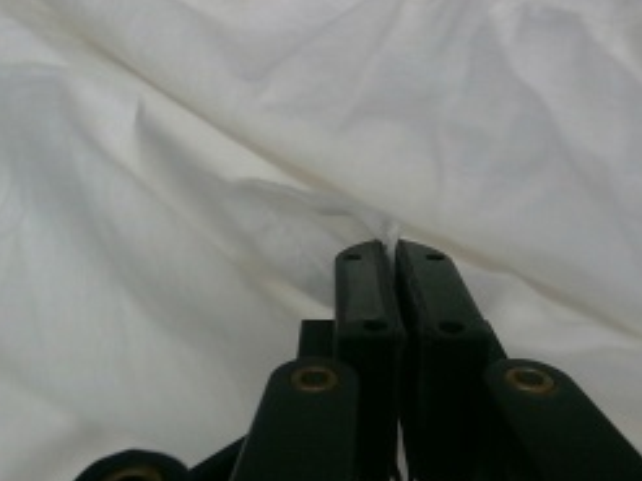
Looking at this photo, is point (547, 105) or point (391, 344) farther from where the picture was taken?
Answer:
point (547, 105)
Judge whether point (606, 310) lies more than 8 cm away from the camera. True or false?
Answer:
true
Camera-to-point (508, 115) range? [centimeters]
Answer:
21.3 cm
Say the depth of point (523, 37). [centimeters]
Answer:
23.7 cm
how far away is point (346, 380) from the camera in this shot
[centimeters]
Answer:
7.2 cm
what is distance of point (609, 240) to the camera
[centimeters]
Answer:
18.4 cm
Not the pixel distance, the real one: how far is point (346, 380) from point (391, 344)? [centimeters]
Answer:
1.0 cm
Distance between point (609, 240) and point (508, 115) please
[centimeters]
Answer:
6.0 cm
